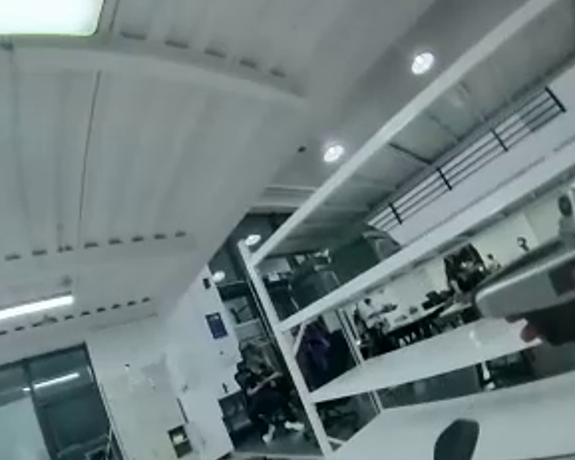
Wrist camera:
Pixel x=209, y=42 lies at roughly 162 cm from the camera.
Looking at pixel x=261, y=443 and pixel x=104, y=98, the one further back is pixel x=261, y=443.
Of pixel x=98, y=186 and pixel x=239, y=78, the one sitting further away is pixel x=98, y=186.
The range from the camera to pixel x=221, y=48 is 169 cm.
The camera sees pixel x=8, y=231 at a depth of 182 cm.
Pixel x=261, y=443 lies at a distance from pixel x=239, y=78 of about 415 cm.
